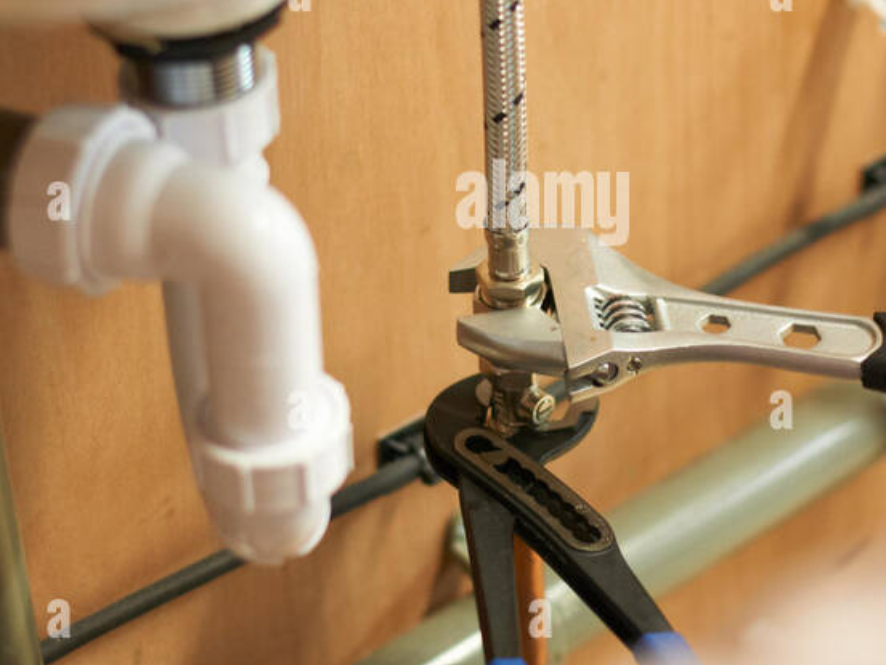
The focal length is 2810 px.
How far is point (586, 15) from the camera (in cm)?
114.1
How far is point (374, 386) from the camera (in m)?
1.131
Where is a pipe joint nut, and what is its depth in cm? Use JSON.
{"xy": [278, 481], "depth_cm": 87.2}
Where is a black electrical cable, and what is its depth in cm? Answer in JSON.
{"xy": [227, 566], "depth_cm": 109.0}
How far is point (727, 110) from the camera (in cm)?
123.6
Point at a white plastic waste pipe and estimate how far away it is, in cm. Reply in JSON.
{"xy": [215, 320], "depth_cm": 84.4}
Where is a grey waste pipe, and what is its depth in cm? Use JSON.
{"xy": [450, 636], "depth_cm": 114.2}
